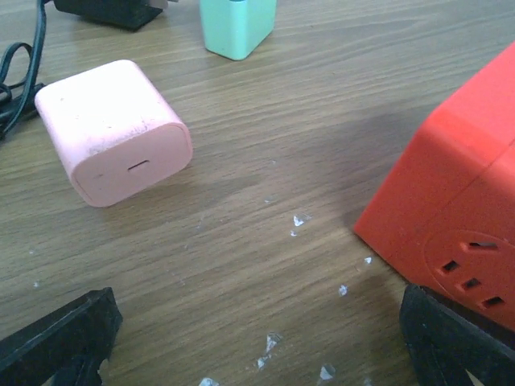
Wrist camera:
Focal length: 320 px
<question>Nudging the black adapter at (129, 15) so it sits further from the image's vertical centre line means moving it which way, right or left? Return JSON.</question>
<answer>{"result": "left"}</answer>
<question>Sweeping the black adapter at (129, 15) closer to the green cube adapter at (236, 26): fingers go on which side of the black adapter at (129, 15), left or right, in the camera view? Return JSON.</question>
<answer>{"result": "left"}</answer>
